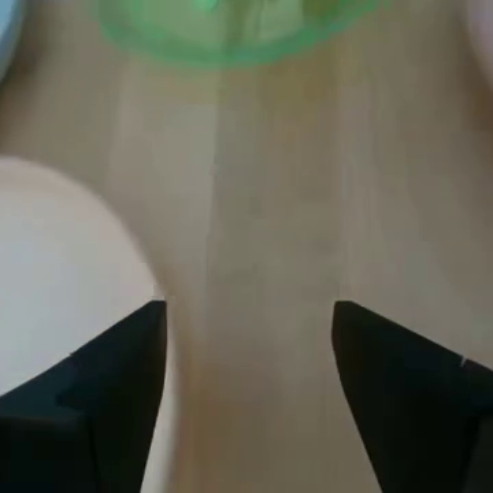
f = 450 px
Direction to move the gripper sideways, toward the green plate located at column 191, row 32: left.
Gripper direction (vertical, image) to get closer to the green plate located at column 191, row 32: up.
